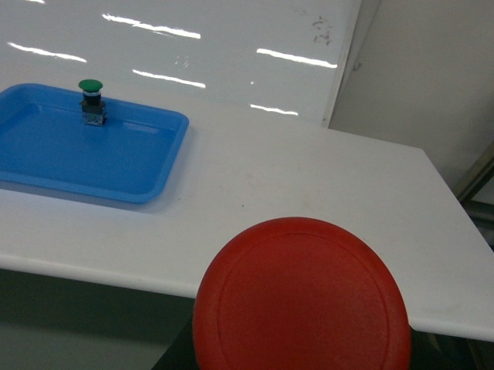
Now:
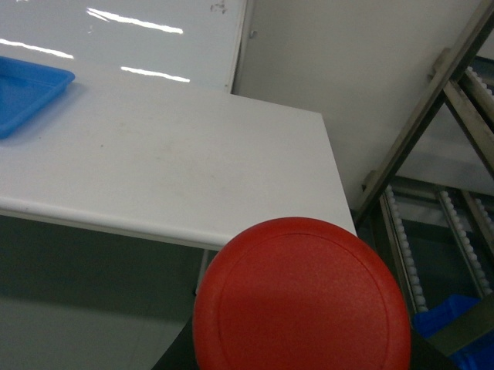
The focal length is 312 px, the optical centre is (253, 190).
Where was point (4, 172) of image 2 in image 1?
[164, 248]
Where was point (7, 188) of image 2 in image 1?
[176, 270]
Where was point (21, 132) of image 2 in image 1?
[159, 193]
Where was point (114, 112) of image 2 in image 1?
[235, 160]
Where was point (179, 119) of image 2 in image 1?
[298, 164]
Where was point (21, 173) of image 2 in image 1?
[181, 249]
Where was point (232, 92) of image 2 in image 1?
[329, 126]
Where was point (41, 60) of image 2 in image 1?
[138, 97]
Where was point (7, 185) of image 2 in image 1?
[174, 266]
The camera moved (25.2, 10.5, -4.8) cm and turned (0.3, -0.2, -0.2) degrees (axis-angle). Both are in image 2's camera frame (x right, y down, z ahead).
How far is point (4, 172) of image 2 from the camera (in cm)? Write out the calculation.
Match in image 1: (164, 248)
Lens distortion: small
With the camera's turn undone = (164, 248) rotated by (-0.3, 0.2, 0.2) degrees = (165, 249)
Shift in x = 165 − 4 = 161 px
Pixels from centre = 165 − 253 = -88 px
Depth = (focal length × move right − pixels from centre × move ahead) ÷ shift = (312 × 25.2 − (-88) × (-4.8)) ÷ 161 = (7862.4 − 422.4) ÷ 161 = 7440 ÷ 161 = 46.2 cm
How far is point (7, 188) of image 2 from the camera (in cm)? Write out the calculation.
Match in image 1: (176, 270)
Lens distortion: small
With the camera's turn undone = (176, 270) rotated by (-0.3, 0.2, 0.2) degrees = (177, 271)
Shift in x = 177 − 7 = 170 px
Pixels from centre = 177 − 253 = -76 px
Depth = (focal length × move right − pixels from centre × move ahead) ÷ shift = (312 × 25.2 − (-76) × (-4.8)) ÷ 170 = (7862.4 − 364.8) ÷ 170 = 7497.6 ÷ 170 = 44.1 cm
